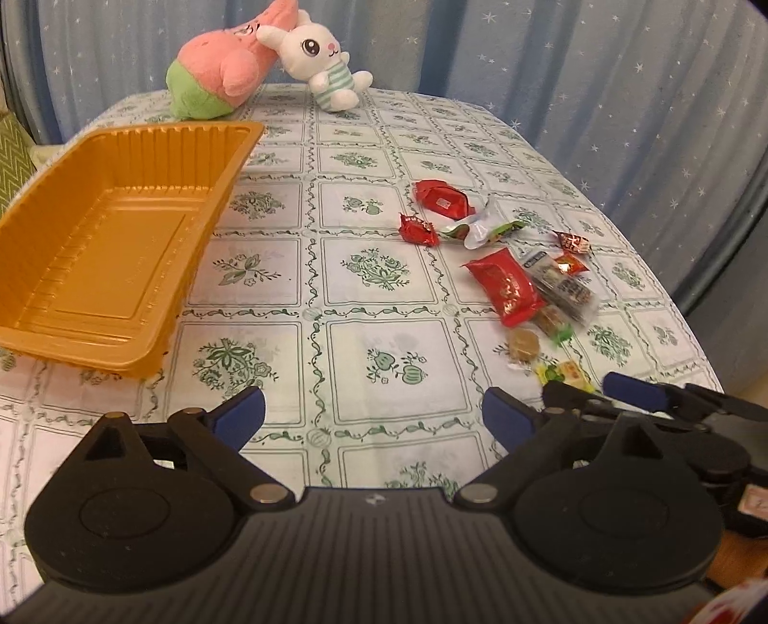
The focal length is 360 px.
<question>Tell me the distance from the camera to the red packet near (513,295).
1. 15.4 inches
2. 9.9 inches</question>
<answer>2. 9.9 inches</answer>
<question>If you measured the red packet near (513,295) with a tape, what would you get along its longest side?
1. 4.2 inches
2. 2.3 inches
3. 7.8 inches</question>
<answer>2. 2.3 inches</answer>
<question>I need to know which is nearer the camera, the white rabbit plush near (310,53) or the orange tray.
1. the white rabbit plush
2. the orange tray</question>
<answer>2. the orange tray</answer>
